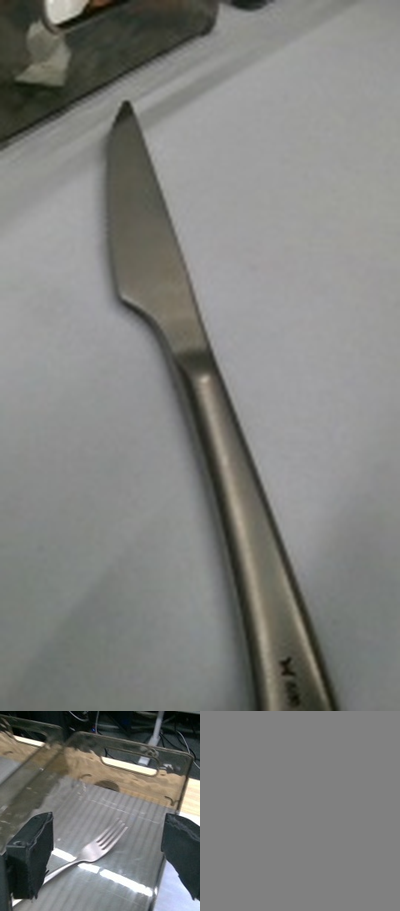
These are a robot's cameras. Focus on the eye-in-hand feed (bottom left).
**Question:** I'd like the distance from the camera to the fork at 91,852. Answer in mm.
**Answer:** 217 millimeters or so.

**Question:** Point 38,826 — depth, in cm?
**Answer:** It's roughly 8.0 centimeters from the lens.

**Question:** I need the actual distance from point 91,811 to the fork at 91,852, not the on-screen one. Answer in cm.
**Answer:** 6.4 centimeters or so.

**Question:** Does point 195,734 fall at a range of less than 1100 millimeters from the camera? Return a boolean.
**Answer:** false

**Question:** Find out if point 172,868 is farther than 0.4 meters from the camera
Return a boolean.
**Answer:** false

